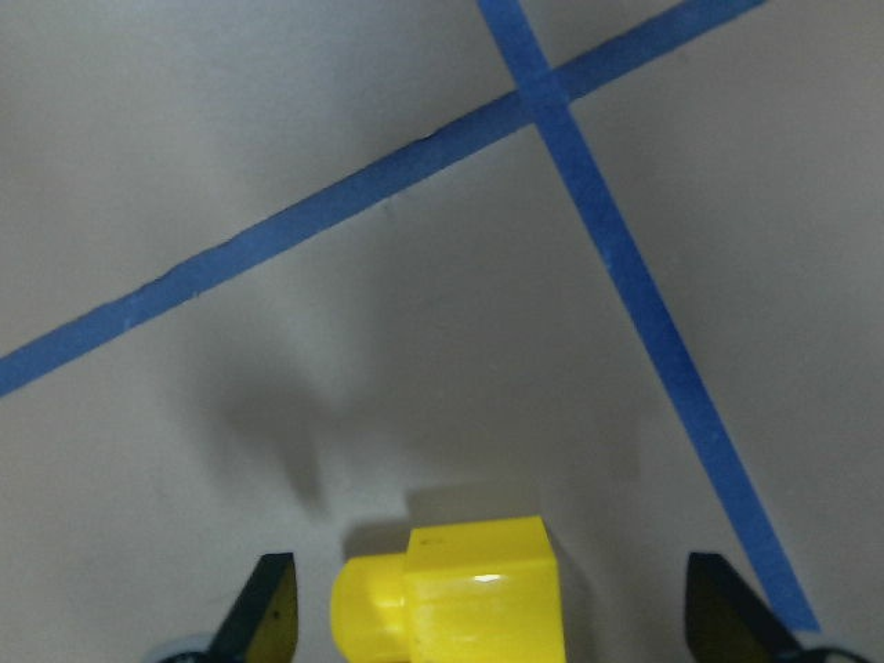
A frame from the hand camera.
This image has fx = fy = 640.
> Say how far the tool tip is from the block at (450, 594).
Around 1.3 centimetres to the block at (450, 594).
